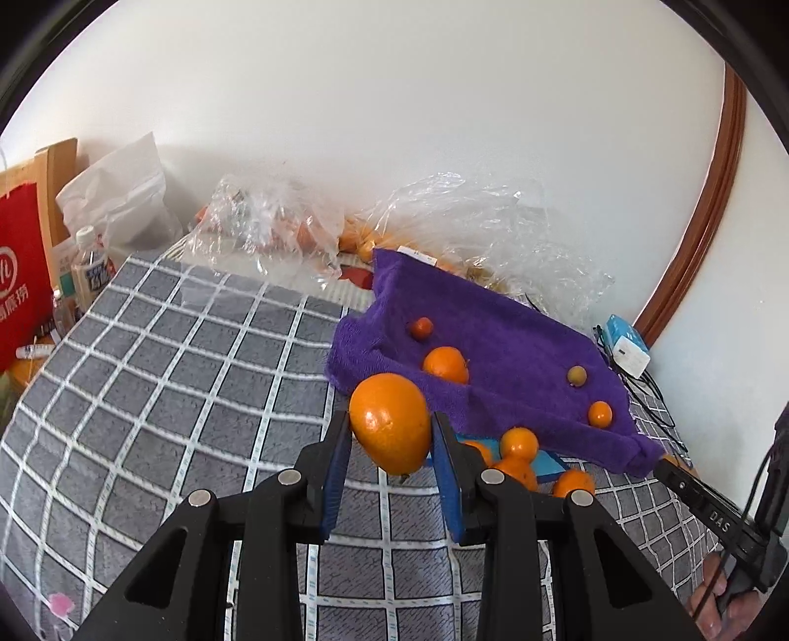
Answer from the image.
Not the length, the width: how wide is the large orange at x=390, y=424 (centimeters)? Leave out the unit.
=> 2.8
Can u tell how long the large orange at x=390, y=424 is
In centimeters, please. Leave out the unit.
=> 4.0
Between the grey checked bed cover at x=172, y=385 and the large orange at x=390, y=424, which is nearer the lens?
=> large orange
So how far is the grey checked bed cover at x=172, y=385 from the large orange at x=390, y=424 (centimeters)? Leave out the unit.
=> 17.3
